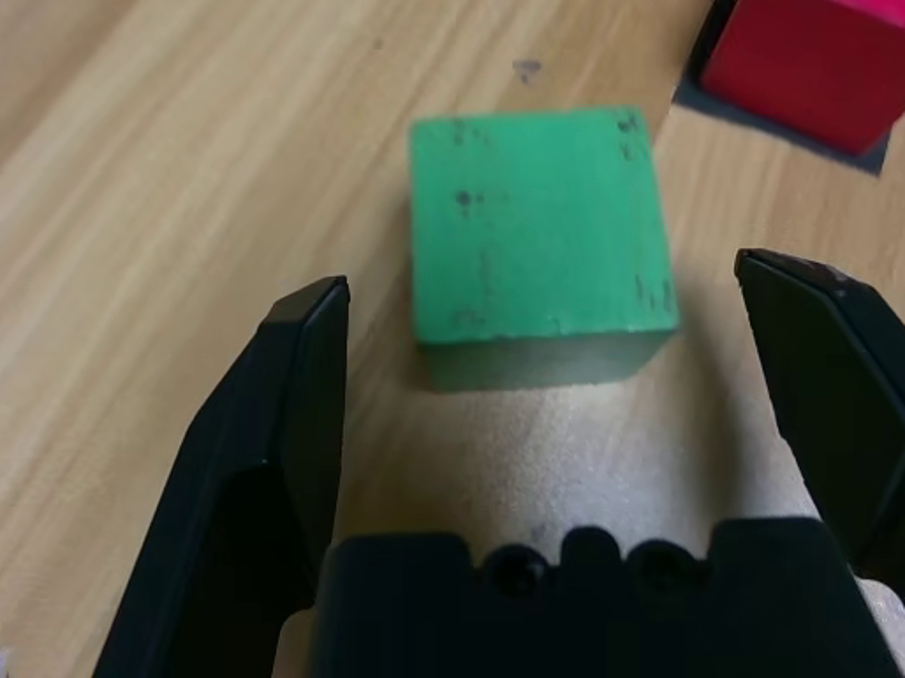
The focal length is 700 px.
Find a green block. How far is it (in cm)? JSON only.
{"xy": [543, 286], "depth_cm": 12.0}
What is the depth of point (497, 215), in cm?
12.5
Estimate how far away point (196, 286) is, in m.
0.159
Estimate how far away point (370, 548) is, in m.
0.064
